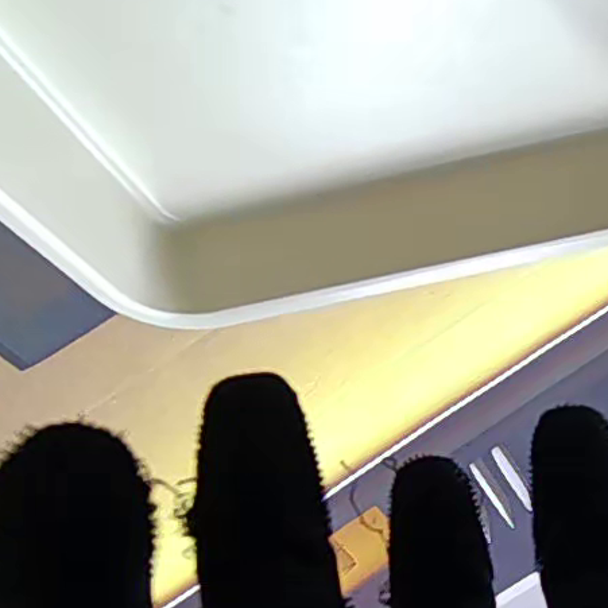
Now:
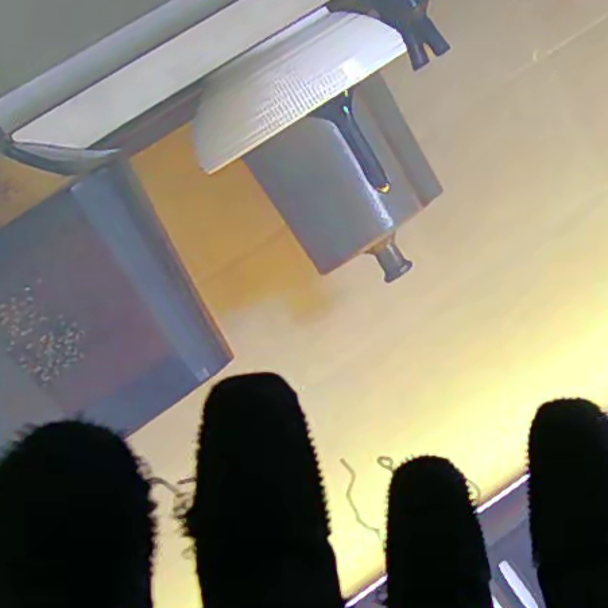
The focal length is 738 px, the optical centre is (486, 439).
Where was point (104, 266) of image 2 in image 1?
hidden
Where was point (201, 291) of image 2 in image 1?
hidden
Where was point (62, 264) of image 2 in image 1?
hidden
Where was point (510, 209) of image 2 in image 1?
hidden
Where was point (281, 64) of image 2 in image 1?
out of view
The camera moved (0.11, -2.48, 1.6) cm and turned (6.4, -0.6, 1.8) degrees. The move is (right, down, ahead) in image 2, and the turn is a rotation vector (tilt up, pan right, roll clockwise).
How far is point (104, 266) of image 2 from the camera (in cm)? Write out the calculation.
Match in image 1: hidden, so can't triangulate
Estimated depth ~ 45.1 cm
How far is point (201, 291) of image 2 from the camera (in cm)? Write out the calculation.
Match in image 1: hidden, so can't triangulate
Estimated depth ~ 47.4 cm
